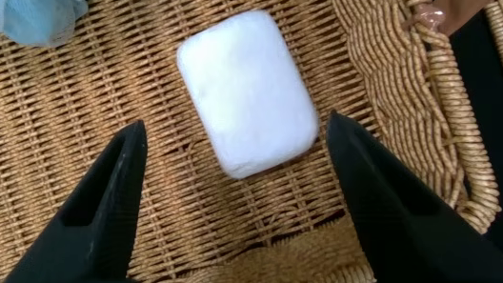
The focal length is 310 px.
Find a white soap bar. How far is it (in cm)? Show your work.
Location: (246, 90)
Edge pixels: (217, 24), (280, 164)
Size in the image = sqrt((280 - 217)^2 + (164 - 24)^2) = 154 px
Physical size ≈ 8.0 cm
Distance = focal length * physical size / size in the image = 310 * 8.0 / 154 = 16.1 cm
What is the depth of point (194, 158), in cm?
19.5
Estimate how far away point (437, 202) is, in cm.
7.7
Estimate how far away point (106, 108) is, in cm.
19.6
